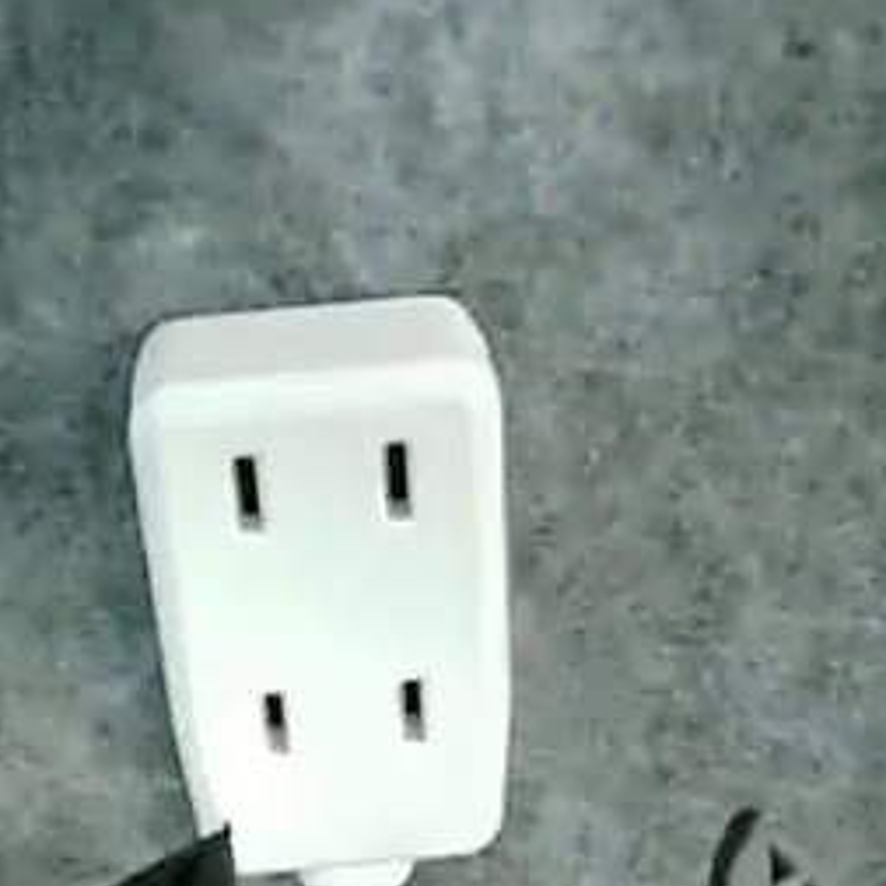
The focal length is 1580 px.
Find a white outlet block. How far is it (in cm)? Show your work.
Location: (313, 590)
Endpoints: (157, 620), (506, 586)
Span in pixels = √((506 - 157)² + (620 - 586)²) = 351 px
Physical span ≈ 3.0 cm
Distance = focal length · physical span / span in pixels = 1580 · 3.0 / 351 = 13.5 cm
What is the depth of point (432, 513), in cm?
13.0
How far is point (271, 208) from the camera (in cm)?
13.5
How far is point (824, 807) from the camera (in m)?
0.165
